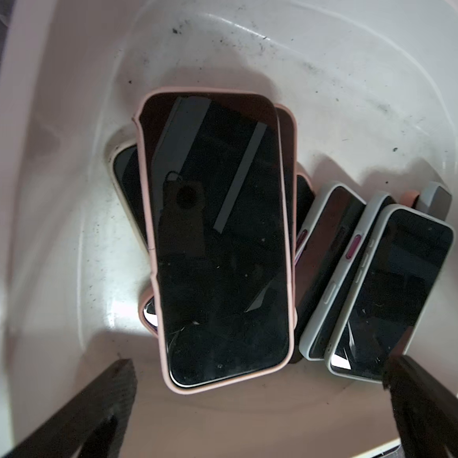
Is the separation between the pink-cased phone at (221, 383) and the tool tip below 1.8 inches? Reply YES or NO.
NO

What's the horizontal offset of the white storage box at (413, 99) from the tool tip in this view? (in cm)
I'd say 13.1 centimeters to the right.

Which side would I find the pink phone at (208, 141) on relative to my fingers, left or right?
Left, that's it.

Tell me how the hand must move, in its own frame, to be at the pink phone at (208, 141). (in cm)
The fingertips will meet the pink phone at (208, 141) after a gripper-frame move of 2.8 centimeters to the left, 6.0 centimeters up and 7.6 centimeters forward.

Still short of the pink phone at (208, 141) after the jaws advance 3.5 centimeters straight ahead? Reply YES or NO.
YES

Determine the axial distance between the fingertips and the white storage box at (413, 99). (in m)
About 0.187 meters.

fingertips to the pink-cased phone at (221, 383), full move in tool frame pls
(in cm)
Move 2.3 centimeters to the left, 5.5 centimeters down and 3.1 centimeters forward.

